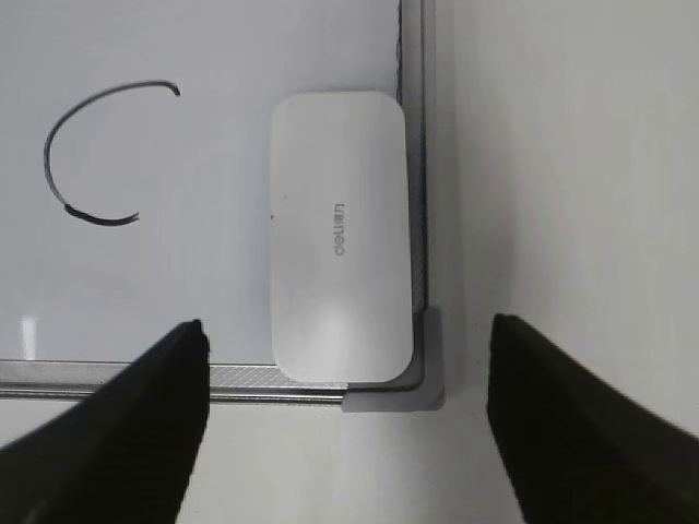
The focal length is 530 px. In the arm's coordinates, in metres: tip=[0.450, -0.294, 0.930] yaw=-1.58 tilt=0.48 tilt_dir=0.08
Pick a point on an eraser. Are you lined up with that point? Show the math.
Eraser: pixel (342, 235)
Going straight down, the gripper lands at: (354, 312)
Error right in the picture ≈ -0.005 m
Error up in the picture ≈ 0.033 m
Picture right, in the arm's axes = (cos(yaw), sin(yaw)) = (cos(-1.58), sin(-1.58)) = (-0.009, -1.000)
Picture up, in the arm's axes = (-sin(yaw), cos(yaw)) = (1.000, -0.009)
Move = error right × picture right + error up × picture up = -0.005 × (-0.009, -1.000) + 0.033 × (1.000, -0.009) = (0.033, 0.005) m
Goal = tip + move = (0.450, -0.294) + (0.033, 0.005) = (0.483, -0.289) m
Length of the move = √(0.033² + 0.005²) = 0.033 m
Lined up (within 0.02 m)? 0.033 ≥ 0.02, so no
